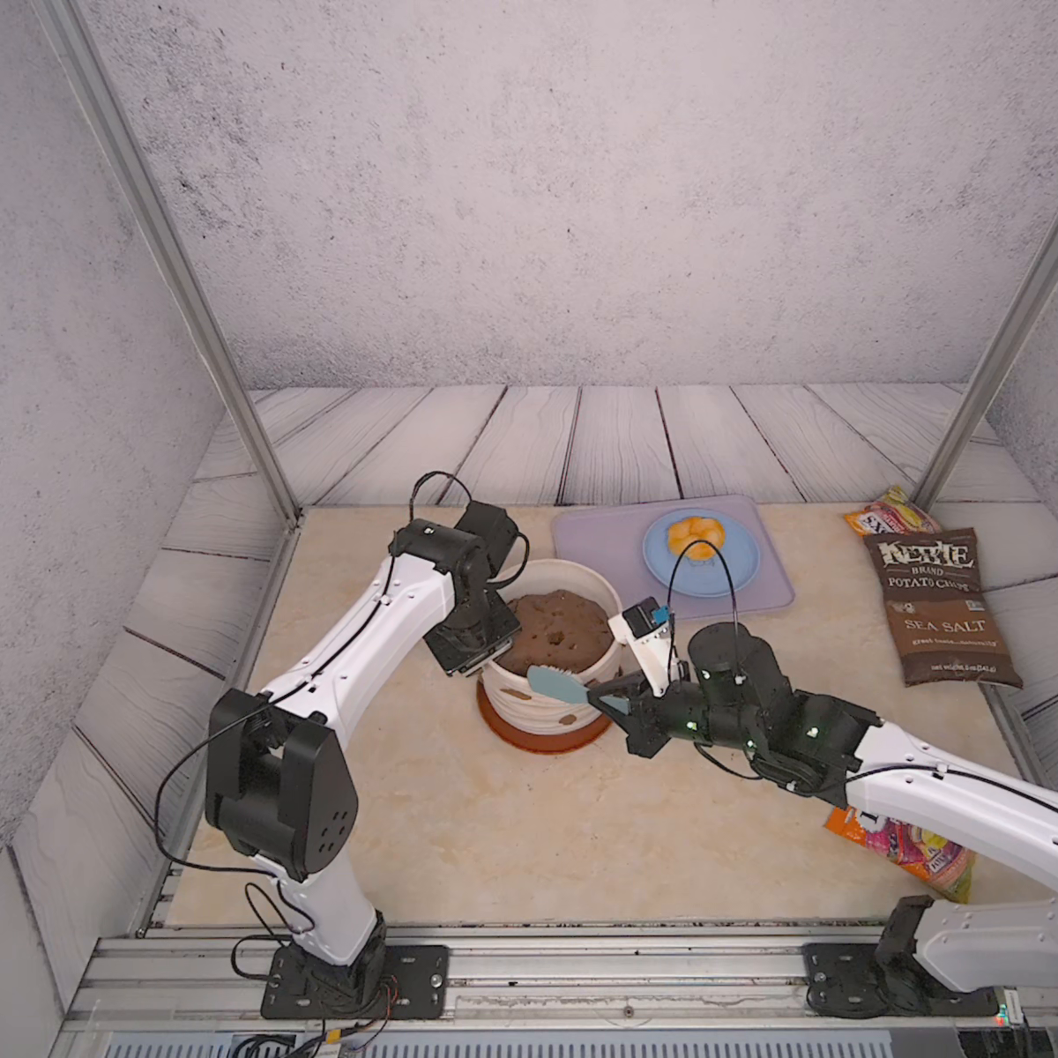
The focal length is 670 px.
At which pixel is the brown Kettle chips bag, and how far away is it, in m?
(942, 632), 1.028 m
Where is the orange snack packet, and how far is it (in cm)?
(892, 514), 117.3 cm
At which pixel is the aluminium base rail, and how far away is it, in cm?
(530, 977), 76.0 cm
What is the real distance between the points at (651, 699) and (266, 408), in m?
0.837
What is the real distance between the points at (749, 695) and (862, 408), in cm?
73.9
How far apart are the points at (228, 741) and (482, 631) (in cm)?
30.3
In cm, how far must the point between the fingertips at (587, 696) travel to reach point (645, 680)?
10.1
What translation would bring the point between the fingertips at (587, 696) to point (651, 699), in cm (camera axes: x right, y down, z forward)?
6.1, -1.4, -8.4
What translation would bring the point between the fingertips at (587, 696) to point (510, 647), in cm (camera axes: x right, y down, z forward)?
-8.8, -4.8, 4.4
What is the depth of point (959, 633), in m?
1.027
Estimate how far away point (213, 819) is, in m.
0.488
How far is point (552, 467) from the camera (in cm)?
120.5
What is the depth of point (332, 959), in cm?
61.9
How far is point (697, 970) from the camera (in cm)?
75.8
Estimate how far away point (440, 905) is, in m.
0.808
